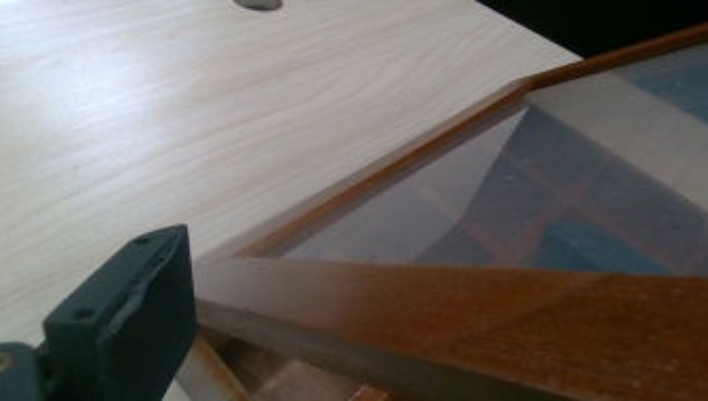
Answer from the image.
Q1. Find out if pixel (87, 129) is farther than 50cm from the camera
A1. nope

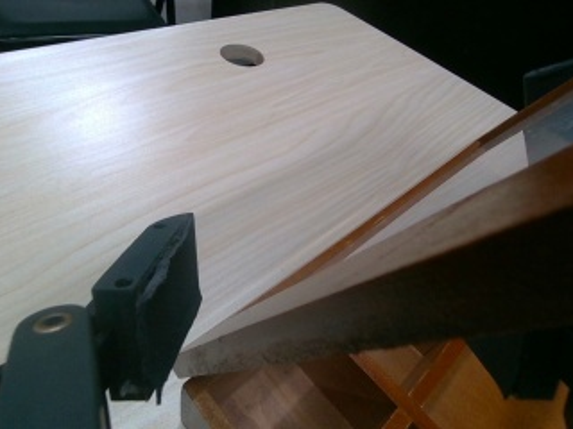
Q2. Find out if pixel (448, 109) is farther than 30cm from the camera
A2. yep

